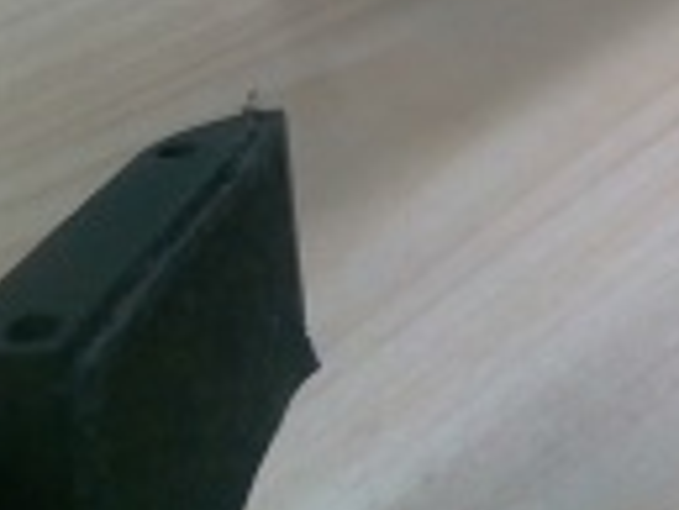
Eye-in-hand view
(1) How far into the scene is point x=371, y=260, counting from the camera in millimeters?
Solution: 163 mm
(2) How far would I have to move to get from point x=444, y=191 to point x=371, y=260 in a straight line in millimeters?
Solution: 15 mm
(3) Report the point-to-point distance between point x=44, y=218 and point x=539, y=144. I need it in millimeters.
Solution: 70 mm
